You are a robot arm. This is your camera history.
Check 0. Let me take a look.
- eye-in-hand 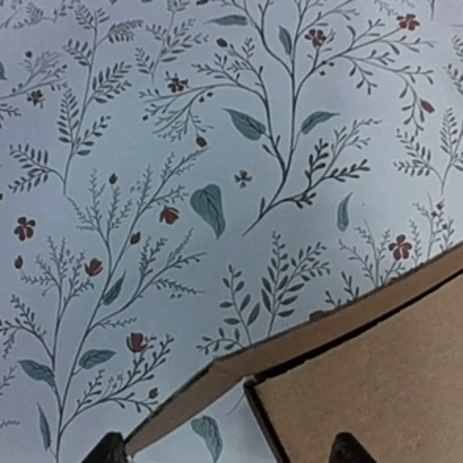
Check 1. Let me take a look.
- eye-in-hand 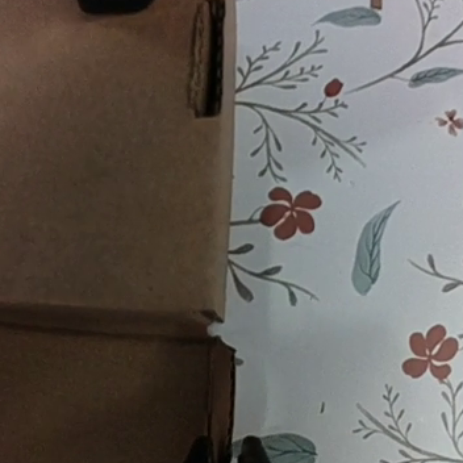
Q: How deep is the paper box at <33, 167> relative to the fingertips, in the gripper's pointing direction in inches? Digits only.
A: 0.7
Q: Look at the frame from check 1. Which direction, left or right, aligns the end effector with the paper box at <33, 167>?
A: left
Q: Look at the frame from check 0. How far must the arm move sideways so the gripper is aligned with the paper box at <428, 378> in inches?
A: 2.5 right
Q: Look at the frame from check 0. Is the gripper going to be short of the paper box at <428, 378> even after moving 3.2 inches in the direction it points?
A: no
